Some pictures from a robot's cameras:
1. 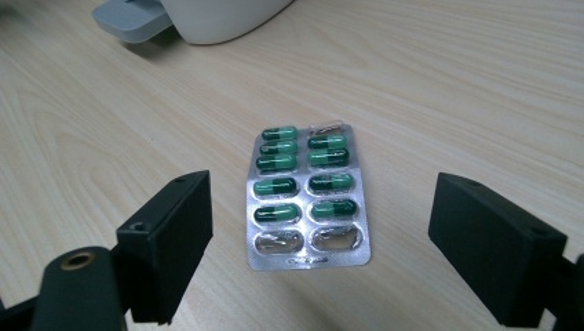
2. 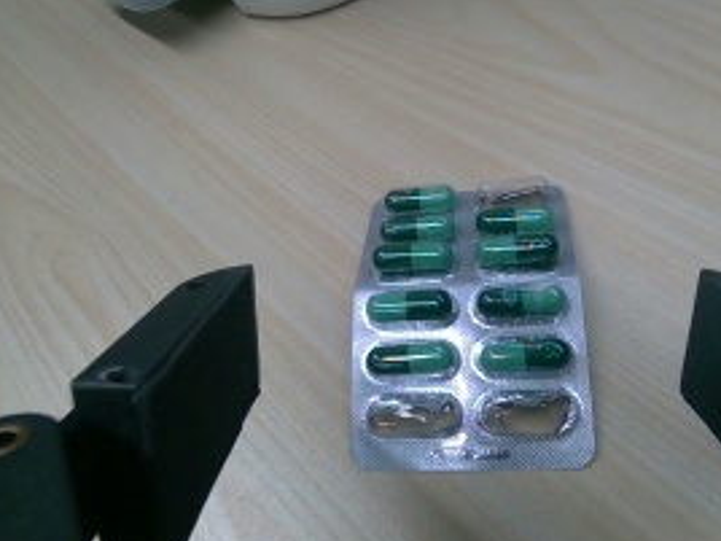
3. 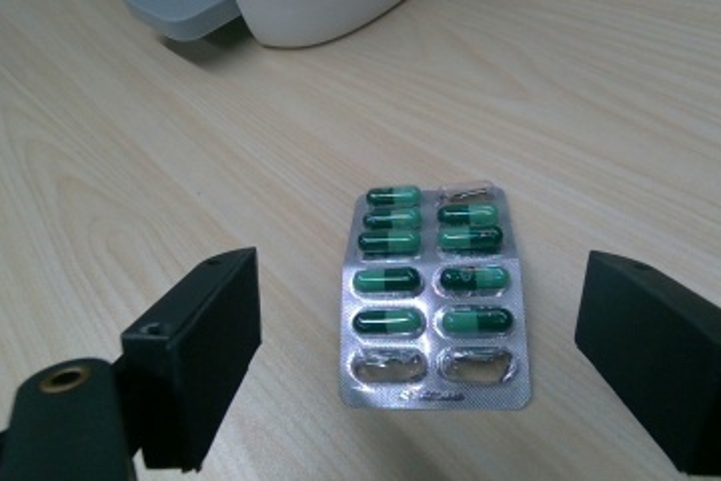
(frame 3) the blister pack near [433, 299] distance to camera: 13.8cm
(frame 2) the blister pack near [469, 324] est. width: 5.7cm
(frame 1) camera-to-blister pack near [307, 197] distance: 14.4cm
